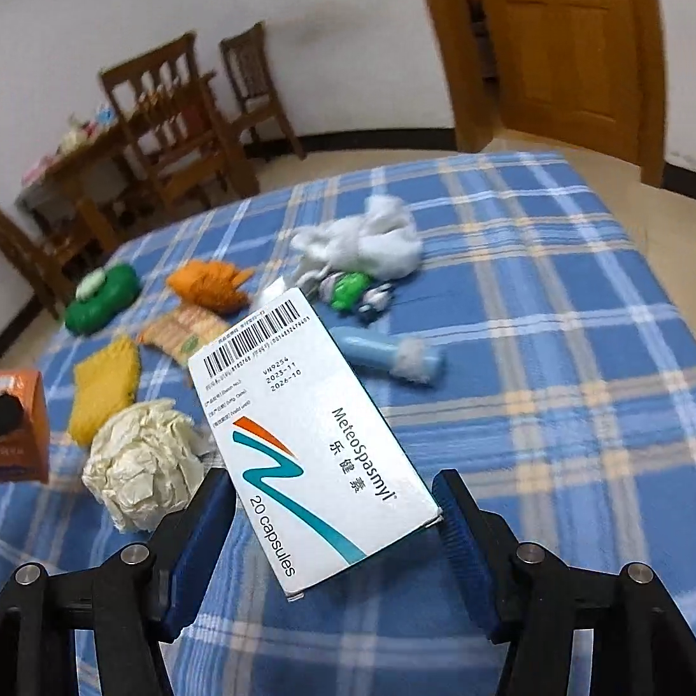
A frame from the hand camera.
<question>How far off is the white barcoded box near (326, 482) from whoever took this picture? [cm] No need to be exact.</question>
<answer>10</answer>
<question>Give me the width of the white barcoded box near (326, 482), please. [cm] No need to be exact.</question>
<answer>5</answer>
